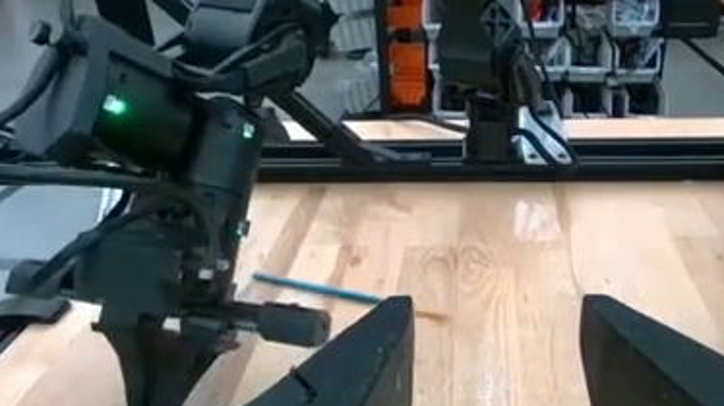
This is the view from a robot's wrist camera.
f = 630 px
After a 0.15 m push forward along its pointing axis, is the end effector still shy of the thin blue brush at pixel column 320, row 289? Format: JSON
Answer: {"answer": true}
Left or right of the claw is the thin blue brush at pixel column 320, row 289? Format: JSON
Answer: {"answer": "left"}
